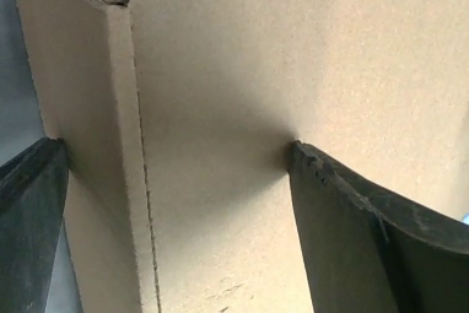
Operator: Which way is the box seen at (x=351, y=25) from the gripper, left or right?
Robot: My answer: right.
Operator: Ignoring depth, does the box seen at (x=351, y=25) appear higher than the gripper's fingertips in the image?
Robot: Yes.
